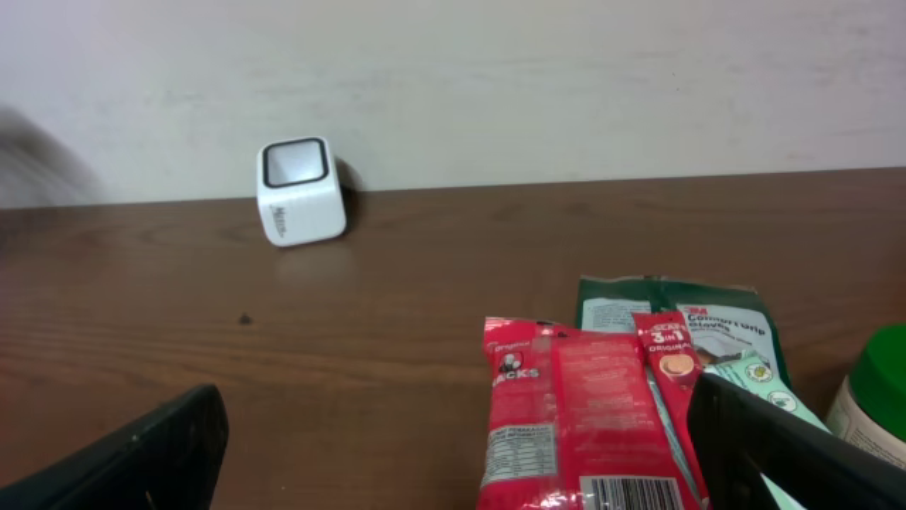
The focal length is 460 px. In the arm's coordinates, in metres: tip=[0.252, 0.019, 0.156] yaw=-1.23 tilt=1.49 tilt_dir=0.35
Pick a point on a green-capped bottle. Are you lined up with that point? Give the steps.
Green-capped bottle: at (876, 390)
Going straight down, the gripper lands: below the picture
Gap right in the picture ≈ 0.183 m
Gap up in the picture ≈ 0.086 m
Picture right, in the arm's axes = (cos(yaw), sin(yaw)) = (cos(-1.23), sin(-1.23)) = (0.334, -0.942)
Picture up, in the arm's axes = (-sin(yaw), cos(yaw)) = (0.942, 0.334)
Move = gap right · picture right + gap up · picture up = 0.183 · (0.334, -0.942) + 0.086 · (0.942, 0.334) = (0.142, -0.144) m
Target = tip + move = (0.252, 0.019) + (0.142, -0.144) = (0.394, -0.125) m
Distance to move = √(0.142² + (-0.144)²) = 0.202 m
Lined up (within 0.02 m)? 0.202 ≥ 0.02, so no
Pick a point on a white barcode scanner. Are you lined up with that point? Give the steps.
White barcode scanner: at (300, 191)
Going straight down, the gripper lands: below the picture
Gap right in the picture ≈ -0.169 m
Gap up in the picture ≈ 0.385 m
Picture right, in the arm's axes = (cos(yaw), sin(yaw)) = (cos(-1.23), sin(-1.23)) = (0.334, -0.942)
Picture up, in the arm's axes = (-sin(yaw), cos(yaw)) = (0.942, 0.334)
Move = gap right · picture right + gap up · picture up = -0.169 · (0.334, -0.942) + 0.385 · (0.942, 0.334) = (0.306, 0.288) m
Target = tip + move = (0.252, 0.019) + (0.306, 0.288) = (0.558, 0.307) m
Distance to move = √(0.306² + 0.288²) = 0.420 m
Lined up (within 0.02 m)? 0.420 ≥ 0.02, so no
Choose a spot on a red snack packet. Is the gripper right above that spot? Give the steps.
Red snack packet: at (581, 417)
Going straight down, the gripper lands: below the picture
Gap right in the picture ≈ 0.058 m
Gap up in the picture ≈ 0.106 m
Picture right, in the arm's axes = (cos(yaw), sin(yaw)) = (cos(-1.23), sin(-1.23)) = (0.334, -0.942)
Picture up, in the arm's axes = (-sin(yaw), cos(yaw)) = (0.942, 0.334)
Move = gap right · picture right + gap up · picture up = 0.058 · (0.334, -0.942) + 0.106 · (0.942, 0.334) = (0.119, -0.019) m
Target = tip + move = (0.252, 0.019) + (0.119, -0.019) = (0.371, 0.000) m
Distance to move = √(0.119² + (-0.019)²) = 0.121 m
Lined up (within 0.02 m)? 0.121 ≥ 0.02, so no
